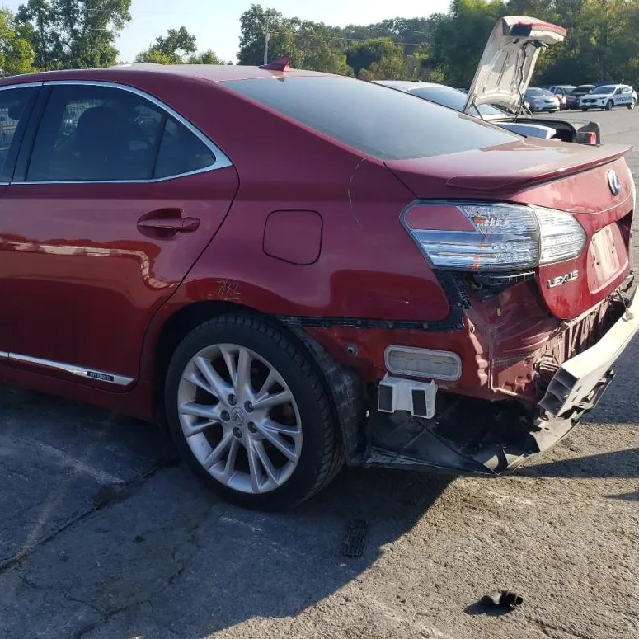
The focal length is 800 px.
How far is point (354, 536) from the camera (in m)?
2.977
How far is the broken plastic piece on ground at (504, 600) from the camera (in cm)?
256.4
